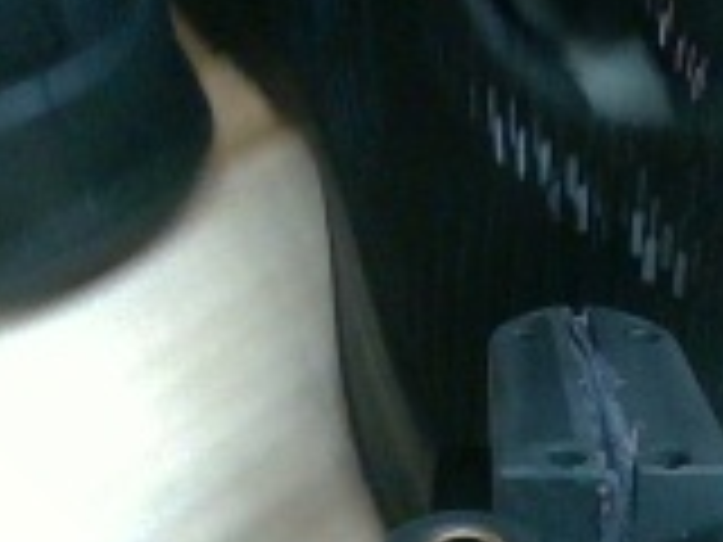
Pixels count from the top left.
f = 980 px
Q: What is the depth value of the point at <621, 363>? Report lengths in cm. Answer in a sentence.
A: I'd say 9.6 centimeters.
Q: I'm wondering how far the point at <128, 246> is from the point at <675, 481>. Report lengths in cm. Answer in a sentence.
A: The distance is about 16.7 centimeters.
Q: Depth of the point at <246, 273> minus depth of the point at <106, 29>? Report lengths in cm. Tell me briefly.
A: Roughly 3.8 centimeters farther from the camera.
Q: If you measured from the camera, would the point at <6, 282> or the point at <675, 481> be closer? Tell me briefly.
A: Closer: the point at <675, 481>
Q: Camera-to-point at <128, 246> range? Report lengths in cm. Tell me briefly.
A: 22.3 centimeters from the camera.
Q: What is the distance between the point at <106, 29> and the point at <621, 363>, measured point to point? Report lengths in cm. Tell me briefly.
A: roughly 12.1 centimeters
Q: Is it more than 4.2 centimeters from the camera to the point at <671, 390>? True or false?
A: True
